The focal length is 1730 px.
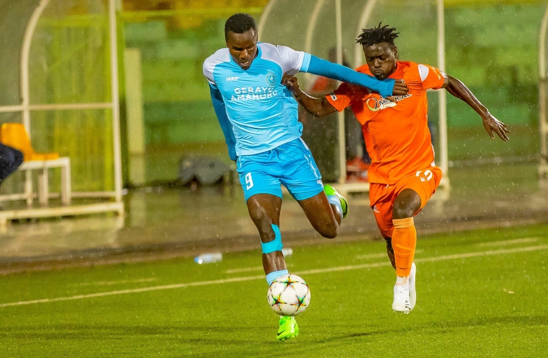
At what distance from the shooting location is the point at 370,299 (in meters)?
15.5

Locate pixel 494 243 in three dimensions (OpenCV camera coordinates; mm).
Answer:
(2649, 778, 20797)

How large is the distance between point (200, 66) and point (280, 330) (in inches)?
1159

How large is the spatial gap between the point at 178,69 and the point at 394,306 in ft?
99.2

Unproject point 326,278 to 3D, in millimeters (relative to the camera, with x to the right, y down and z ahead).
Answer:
(537, 1012, 17531)

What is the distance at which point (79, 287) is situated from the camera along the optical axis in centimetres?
1759

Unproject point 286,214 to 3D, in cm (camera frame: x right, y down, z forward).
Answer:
(18, 53, 2575)

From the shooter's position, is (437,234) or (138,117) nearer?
(437,234)

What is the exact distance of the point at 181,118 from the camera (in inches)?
1750

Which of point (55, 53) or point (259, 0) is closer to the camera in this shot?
point (55, 53)

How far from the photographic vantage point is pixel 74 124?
28469mm

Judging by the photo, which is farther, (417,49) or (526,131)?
(526,131)

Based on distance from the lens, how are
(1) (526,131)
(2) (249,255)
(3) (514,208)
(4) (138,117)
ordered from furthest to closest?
1. (1) (526,131)
2. (4) (138,117)
3. (3) (514,208)
4. (2) (249,255)

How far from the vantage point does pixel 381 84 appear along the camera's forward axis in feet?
40.4

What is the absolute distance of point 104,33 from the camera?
28297 mm

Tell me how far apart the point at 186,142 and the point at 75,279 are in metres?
26.1

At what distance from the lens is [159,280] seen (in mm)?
18094

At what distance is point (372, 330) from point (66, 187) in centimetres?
1468

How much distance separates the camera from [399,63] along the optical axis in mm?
12969

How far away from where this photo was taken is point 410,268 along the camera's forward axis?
12.7 metres

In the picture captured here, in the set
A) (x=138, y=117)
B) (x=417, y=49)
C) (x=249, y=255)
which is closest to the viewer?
(x=249, y=255)

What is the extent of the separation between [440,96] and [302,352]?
63.1 ft

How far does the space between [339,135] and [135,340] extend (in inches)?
668
